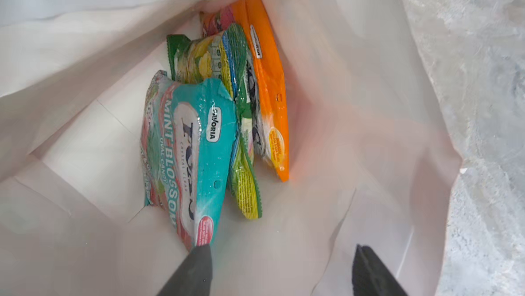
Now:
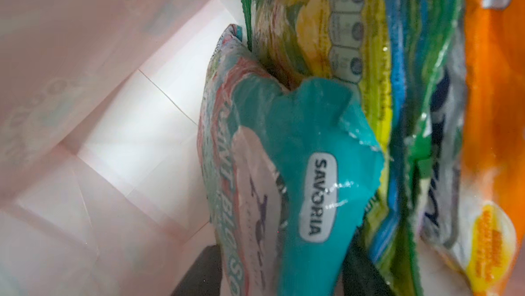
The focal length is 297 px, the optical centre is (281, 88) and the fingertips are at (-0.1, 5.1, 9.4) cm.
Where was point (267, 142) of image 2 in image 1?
[192, 104]
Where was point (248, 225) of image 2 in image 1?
[181, 154]
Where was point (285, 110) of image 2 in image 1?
[199, 89]
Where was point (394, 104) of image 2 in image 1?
[233, 88]
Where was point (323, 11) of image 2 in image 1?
[208, 59]
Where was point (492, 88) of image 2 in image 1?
[265, 83]
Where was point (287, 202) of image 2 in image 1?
[201, 128]
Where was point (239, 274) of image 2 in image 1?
[175, 194]
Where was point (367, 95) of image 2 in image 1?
[225, 86]
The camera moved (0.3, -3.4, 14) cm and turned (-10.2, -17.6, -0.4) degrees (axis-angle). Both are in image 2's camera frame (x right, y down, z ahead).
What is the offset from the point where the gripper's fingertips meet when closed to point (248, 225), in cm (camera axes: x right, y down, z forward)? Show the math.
Match in image 1: (181, 154)
Lens distortion: small
With the camera's turn undone = (181, 154) rotated by (10.2, 17.6, 0.4) degrees = (277, 97)
Disparity in y = 97 - 225 = -128 px
Pixels from centre = 97 - 88 = 9 px
Depth = (focal length * move down - pixels from centre * move ahead) / disparity = (297 * (-3.4) - 9 * 14) / (-128) = (-1009.8 - 126) / (-128) = -1135.8 / (-128) = 8.9 cm
Right of the camera ~ -1.0 cm
Down from the camera ~ 3.8 cm
Offset = (right, down, depth) - fingertips = (-1.0, 3.8, 8.9) - (-0.1, 5.1, 9.4) = (-0.9, -1.3, -0.5) cm
Between the fingers? maybe
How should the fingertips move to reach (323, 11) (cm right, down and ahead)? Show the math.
Match in image 1: (208, 59)
Lens distortion: small, but non-square pixels can throw off triangulation
Depth ~ 10.0 cm
Right of the camera ~ 1.4 cm
Down from the camera ~ -2.4 cm
Offset = (right, down, depth) - fingertips = (1.4, -2.4, 10.0) - (-0.1, 5.1, 9.4) = (1.5, -7.5, 0.6) cm
Between the fingers? no
